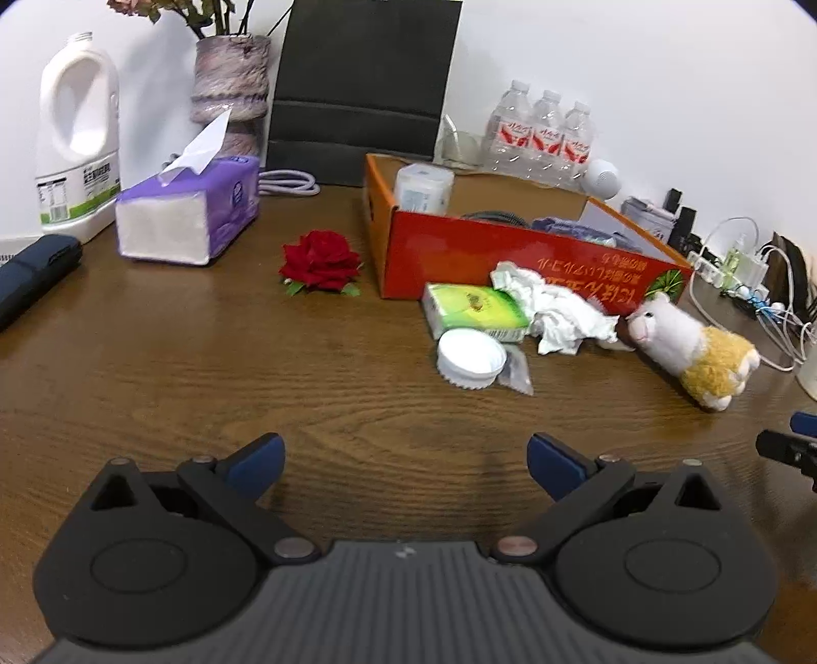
Dragging the purple tissue pack to the left in the image: away from the centre or toward the centre?
=> Away from the centre
Which of the purple tissue pack or the red rose at pixel column 321, row 261 would a right-to-left scan of the image pass over first?
=> The red rose
